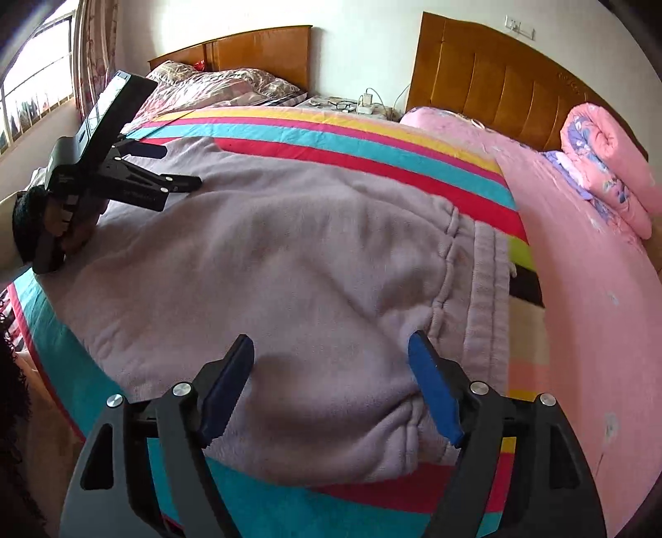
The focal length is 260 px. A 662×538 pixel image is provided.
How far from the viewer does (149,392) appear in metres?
0.10

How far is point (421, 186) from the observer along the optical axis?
0.27m

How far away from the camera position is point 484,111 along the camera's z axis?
36.31 inches

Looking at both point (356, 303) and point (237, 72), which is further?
point (237, 72)

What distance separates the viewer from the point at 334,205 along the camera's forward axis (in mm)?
175

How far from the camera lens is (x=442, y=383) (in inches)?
3.00

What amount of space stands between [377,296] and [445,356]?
5.1cm

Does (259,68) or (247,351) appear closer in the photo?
(247,351)

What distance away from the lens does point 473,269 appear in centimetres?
16.2

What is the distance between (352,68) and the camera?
1.12 metres

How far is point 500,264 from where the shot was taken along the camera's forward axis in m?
0.17

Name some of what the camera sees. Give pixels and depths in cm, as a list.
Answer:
- waistband [488, 289]: 15.3 cm

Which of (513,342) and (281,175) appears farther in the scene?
(281,175)

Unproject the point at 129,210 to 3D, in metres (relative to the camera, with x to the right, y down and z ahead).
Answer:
(-0.219, -0.069, 0.204)

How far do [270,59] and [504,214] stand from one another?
5.366 ft

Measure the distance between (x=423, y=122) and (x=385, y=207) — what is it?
0.83 m

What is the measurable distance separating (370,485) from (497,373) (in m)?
0.09

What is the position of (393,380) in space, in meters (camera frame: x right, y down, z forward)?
(0.029, 0.051, 0.112)
